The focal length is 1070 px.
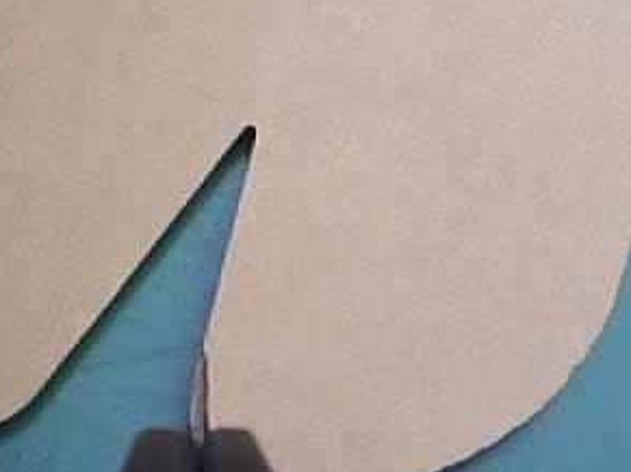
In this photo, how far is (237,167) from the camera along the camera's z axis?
0.268 metres

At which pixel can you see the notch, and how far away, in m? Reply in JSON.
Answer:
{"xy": [241, 154], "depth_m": 0.270}

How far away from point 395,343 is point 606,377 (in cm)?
4.9

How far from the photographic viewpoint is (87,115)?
26.8cm

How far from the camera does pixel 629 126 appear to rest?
293 millimetres

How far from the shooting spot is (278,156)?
0.272m

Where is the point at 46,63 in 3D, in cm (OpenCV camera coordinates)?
(-7.0, -4.5, 27.3)

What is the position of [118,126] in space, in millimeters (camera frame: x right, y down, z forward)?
(-50, -28, 268)

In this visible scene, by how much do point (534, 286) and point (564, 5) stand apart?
3.48 inches

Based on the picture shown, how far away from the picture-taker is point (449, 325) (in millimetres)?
259

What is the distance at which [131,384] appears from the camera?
24.0 centimetres

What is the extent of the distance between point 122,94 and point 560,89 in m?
0.116

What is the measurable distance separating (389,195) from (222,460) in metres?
0.170

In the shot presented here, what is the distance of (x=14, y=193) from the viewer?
0.255 m

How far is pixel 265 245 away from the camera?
0.261 meters
